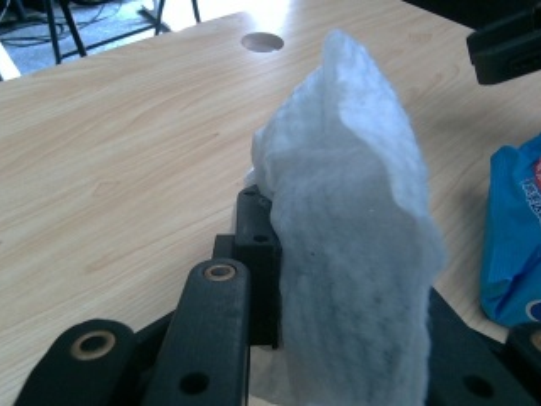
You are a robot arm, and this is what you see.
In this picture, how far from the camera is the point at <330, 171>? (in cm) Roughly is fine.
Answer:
7 centimetres
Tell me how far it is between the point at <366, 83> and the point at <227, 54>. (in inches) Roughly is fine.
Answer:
14 inches
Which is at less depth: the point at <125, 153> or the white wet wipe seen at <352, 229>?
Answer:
the white wet wipe seen at <352, 229>
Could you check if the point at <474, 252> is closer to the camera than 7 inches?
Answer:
no
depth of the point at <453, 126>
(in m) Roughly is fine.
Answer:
0.34 metres
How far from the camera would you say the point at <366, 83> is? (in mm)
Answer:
76 millimetres
